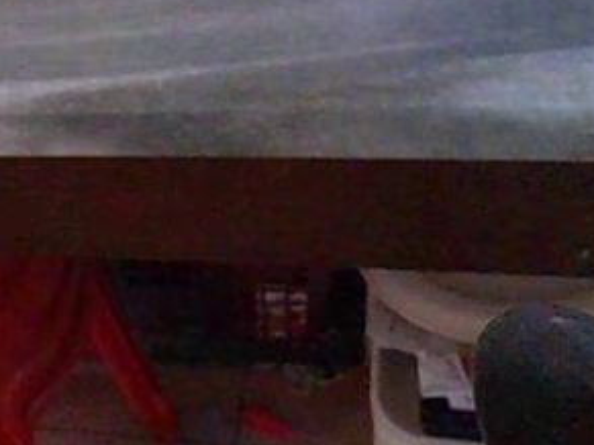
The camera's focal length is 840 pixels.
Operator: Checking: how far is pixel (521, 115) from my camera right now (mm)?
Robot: About 201 mm.
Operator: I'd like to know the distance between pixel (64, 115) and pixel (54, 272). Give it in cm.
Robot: 35.4 cm
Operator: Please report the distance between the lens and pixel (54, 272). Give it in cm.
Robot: 54.5 cm from the camera.
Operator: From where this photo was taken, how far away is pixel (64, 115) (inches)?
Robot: It's roughly 8.3 in from the lens.
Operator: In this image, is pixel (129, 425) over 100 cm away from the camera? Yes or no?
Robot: No.
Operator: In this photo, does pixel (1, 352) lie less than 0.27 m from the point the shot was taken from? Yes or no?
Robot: No.
